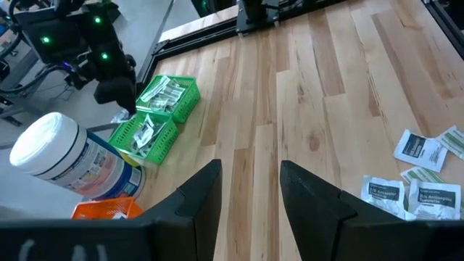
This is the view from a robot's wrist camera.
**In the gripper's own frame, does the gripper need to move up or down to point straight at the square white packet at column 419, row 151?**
In the gripper's own frame, pointing straight at the square white packet at column 419, row 151 requires the gripper to move down.

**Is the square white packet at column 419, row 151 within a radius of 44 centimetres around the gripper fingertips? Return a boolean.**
True

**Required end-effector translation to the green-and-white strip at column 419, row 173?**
24.6 centimetres right, 10.7 centimetres down and 18.6 centimetres forward, relative to the hand.

